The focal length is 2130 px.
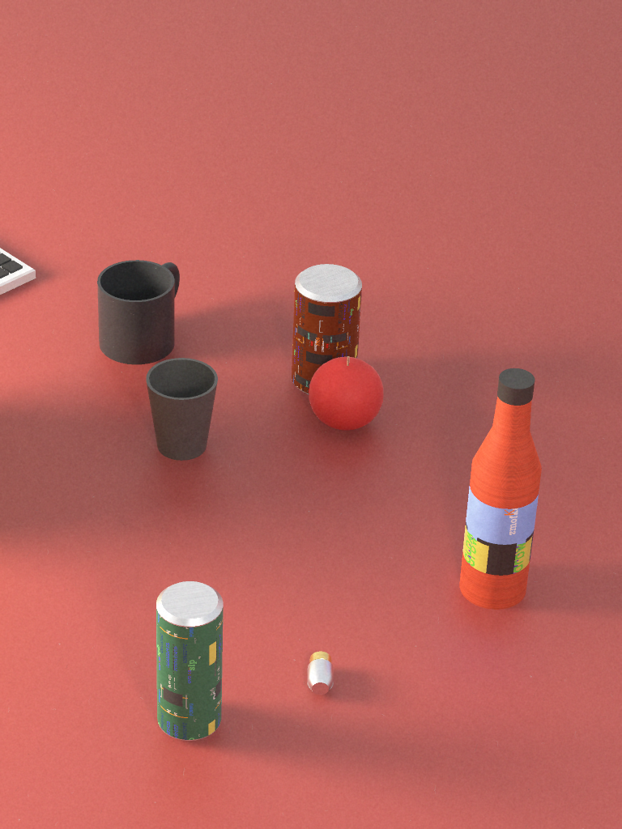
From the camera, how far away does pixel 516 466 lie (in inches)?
70.99

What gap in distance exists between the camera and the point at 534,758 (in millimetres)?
1745

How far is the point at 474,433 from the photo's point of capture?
2098 millimetres

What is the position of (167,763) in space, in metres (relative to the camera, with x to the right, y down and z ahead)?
(-0.116, 0.283, 1.725)

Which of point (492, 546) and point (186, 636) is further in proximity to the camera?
point (492, 546)

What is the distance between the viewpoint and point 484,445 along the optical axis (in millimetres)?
1815

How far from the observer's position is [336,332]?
2086 mm

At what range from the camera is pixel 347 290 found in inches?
81.65

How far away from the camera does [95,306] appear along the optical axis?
7.394 ft

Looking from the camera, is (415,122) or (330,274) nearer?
(330,274)

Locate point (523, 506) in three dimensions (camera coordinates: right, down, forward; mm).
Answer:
(182, 79, 1825)

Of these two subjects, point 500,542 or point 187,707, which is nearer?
point 187,707

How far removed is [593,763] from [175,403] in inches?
20.81

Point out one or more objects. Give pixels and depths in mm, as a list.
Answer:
- mug (137, 311): 2132 mm
- cup (181, 405): 1996 mm

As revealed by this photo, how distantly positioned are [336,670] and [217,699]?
132mm

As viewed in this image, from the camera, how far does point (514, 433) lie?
1.79 meters

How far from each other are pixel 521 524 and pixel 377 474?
0.24 metres

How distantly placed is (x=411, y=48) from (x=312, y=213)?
438 millimetres
